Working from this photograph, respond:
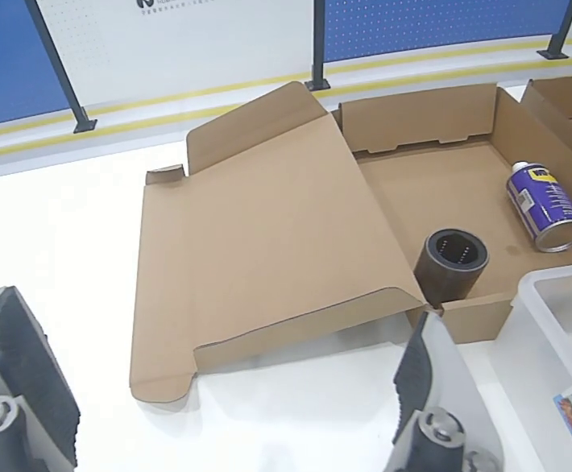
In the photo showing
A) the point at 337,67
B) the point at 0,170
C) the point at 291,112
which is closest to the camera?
the point at 291,112

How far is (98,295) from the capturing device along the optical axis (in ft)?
1.341

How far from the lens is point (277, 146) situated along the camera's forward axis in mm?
520

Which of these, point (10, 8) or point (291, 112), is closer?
point (291, 112)

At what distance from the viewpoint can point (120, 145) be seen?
7.029 ft

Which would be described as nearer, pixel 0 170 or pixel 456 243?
pixel 456 243

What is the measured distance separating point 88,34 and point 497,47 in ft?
7.930

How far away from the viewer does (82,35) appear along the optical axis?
2.094 metres

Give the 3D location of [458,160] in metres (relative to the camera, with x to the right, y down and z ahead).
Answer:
(0.220, -0.095, 0.554)

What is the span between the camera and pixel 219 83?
8.019 feet

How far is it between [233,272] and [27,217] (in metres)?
0.346

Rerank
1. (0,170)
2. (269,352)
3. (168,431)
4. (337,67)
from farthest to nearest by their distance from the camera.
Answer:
(337,67) → (0,170) → (269,352) → (168,431)

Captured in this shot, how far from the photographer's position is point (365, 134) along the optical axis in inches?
21.67

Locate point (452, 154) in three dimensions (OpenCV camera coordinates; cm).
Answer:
(21.6, -10.5, 56.4)

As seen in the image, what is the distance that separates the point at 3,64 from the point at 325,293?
2.621 metres

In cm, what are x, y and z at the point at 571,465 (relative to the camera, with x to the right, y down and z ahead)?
(19.3, 15.2, 26.1)

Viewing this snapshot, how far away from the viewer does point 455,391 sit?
0.097m

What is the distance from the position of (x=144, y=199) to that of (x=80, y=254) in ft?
0.385

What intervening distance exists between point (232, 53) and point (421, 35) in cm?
109.4

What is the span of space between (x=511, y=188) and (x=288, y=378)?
0.335 m

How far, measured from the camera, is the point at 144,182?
1.816 feet

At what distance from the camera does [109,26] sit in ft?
6.881

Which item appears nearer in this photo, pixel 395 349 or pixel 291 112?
pixel 395 349
